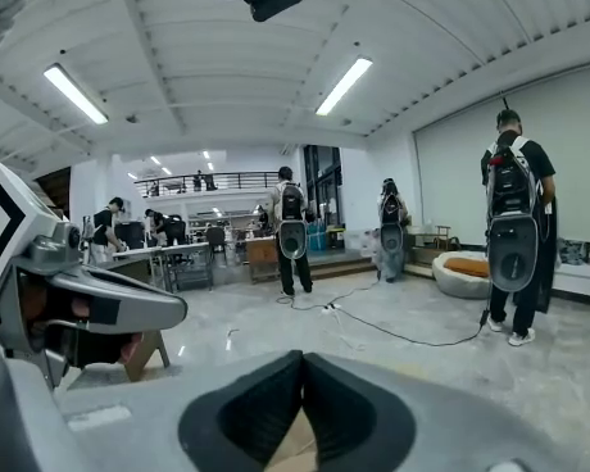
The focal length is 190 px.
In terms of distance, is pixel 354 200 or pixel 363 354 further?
pixel 354 200

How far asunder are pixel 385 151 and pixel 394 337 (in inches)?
151.62

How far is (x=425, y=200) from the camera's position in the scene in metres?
3.233

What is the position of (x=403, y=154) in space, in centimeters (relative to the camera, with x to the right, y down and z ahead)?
(211.8, -164.7, 339.9)

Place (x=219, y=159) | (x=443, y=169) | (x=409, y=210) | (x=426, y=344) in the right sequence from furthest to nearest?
1. (x=219, y=159)
2. (x=409, y=210)
3. (x=443, y=169)
4. (x=426, y=344)

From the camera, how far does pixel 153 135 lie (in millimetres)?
2968

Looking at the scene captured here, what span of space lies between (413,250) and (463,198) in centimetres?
124.0

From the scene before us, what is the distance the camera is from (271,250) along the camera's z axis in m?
3.409

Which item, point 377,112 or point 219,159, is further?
point 219,159

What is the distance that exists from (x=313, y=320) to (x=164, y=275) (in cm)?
300.0

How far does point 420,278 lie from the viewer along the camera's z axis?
2683 millimetres

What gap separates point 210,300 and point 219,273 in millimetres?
1027

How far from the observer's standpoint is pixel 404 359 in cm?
103.7

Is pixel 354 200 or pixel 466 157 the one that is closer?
pixel 466 157

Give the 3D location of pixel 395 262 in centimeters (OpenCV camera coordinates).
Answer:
(159.5, 39.7, 281.2)

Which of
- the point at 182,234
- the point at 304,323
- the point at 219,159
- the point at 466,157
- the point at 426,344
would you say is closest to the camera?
the point at 426,344

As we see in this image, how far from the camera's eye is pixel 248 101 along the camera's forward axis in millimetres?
2763

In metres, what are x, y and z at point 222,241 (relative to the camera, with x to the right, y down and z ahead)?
(-1.724, 0.120, 4.434)

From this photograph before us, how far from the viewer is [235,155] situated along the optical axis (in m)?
6.749

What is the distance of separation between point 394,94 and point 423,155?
125.4 cm

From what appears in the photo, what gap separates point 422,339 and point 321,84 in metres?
3.314

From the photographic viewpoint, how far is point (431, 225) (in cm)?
275.8

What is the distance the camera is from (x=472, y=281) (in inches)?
63.00
